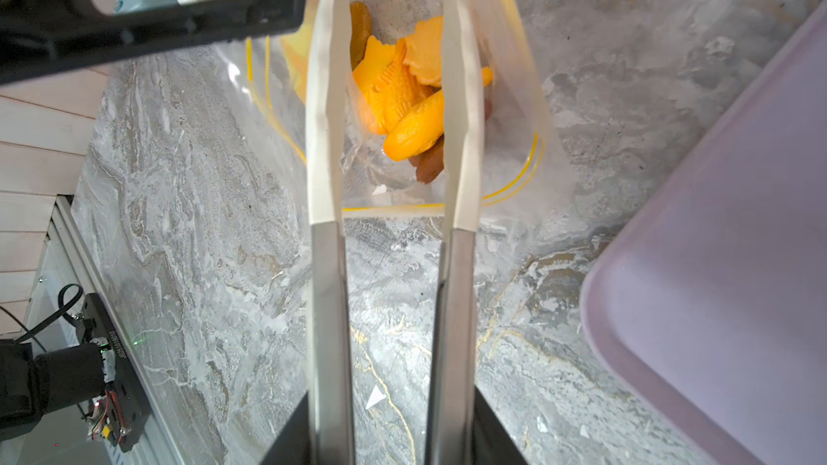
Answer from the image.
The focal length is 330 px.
The sideways correction needed to align the end effector with the lilac tray at (732, 288) is 13.6 cm to the right.
Measured along the approach axis, the fingertips are short of the lilac tray at (732, 288) by 4.9 cm.
